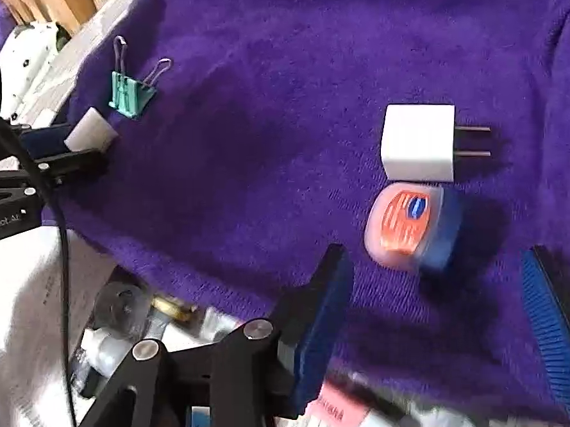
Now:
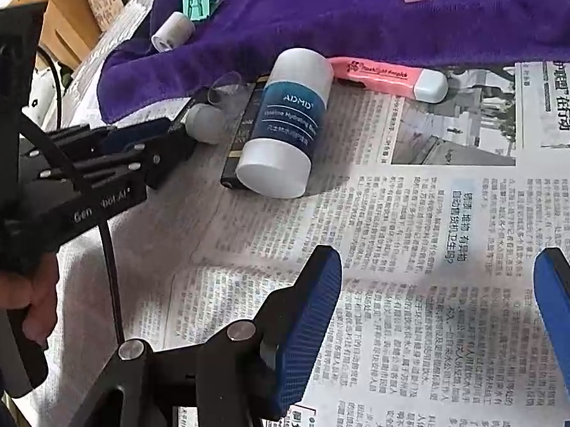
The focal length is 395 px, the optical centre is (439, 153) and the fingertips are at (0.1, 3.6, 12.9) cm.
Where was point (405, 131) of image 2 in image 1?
out of view
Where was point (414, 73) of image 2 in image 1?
[355, 416]
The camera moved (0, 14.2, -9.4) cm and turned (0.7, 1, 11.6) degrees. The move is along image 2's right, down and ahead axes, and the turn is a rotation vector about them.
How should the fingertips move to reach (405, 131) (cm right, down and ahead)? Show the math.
Match in image 1: out of view, so can't triangulate
Estimated depth ≈ 20.3 cm
Right of the camera = (x − centre x) × depth / focal length = (405 − 439) × 20.3 / 395 = -1.7 cm
Down from the camera = (y − centre y) × depth / focal length = (131 − 153) × 20.3 / 395 = -1.1 cm
From the fingertips = (right, down, depth) − fingertips = (-1.7, -1.1, 20.3) − (0.1, 3.6, 12.9) = (-1.8, -4.7, 7.4) cm
Between the fingers? no
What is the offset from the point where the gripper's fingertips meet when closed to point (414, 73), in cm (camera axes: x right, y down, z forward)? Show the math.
Match in image 1: (355, 416)
Lens distortion: too large to triangulate
Estimated depth ≈ 20.8 cm
Right of the camera = (x − centre x) × depth / focal length = (414 − 439) × 20.8 / 395 = -1.3 cm
Down from the camera = (y − centre y) × depth / focal length = (73 − 153) × 20.8 / 395 = -4.2 cm
From the fingertips = (right, down, depth) − fingertips = (-1.3, -4.2, 20.8) − (0.1, 3.6, 12.9) = (-1.4, -7.8, 7.9) cm
Between the fingers? no
